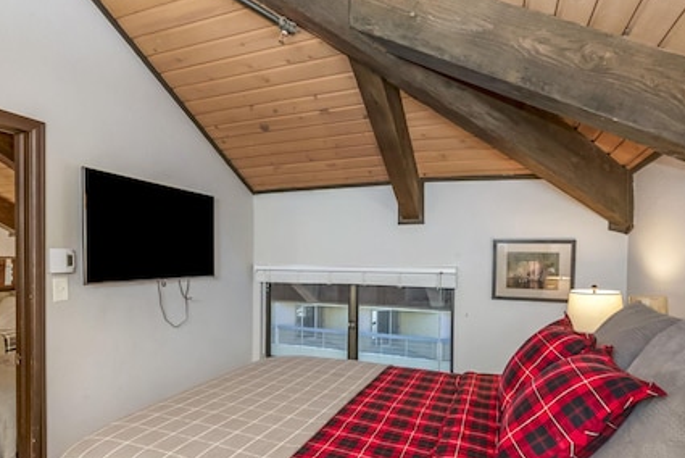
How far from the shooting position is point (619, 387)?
1.07m

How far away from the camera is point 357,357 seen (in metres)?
3.71

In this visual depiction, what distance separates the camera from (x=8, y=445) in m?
1.95

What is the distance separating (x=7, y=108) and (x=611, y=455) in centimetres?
267

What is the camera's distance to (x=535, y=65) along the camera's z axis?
168cm

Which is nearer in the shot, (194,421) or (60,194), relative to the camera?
(194,421)

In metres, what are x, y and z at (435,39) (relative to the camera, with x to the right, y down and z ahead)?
(0.37, -0.74, 1.77)

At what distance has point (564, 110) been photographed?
172cm

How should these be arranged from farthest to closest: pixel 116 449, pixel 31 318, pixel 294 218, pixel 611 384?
1. pixel 294 218
2. pixel 31 318
3. pixel 116 449
4. pixel 611 384

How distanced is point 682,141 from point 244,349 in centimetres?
339

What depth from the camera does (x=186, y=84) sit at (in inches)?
113

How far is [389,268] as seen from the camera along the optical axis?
11.8ft

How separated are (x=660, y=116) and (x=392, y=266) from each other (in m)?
2.25

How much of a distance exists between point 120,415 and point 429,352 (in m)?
2.44

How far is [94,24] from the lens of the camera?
246 cm

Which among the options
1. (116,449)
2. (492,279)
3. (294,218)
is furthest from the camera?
(294,218)

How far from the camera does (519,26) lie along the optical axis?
170 centimetres

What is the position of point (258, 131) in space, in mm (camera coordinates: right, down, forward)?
(-626, -703, 3176)

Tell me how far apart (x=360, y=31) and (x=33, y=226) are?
177 centimetres

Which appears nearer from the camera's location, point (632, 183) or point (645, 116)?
point (645, 116)

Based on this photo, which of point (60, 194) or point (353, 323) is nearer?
point (60, 194)

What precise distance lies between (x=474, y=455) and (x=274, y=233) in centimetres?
295

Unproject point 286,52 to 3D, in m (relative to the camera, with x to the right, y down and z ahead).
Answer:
(-0.33, -1.00, 2.51)
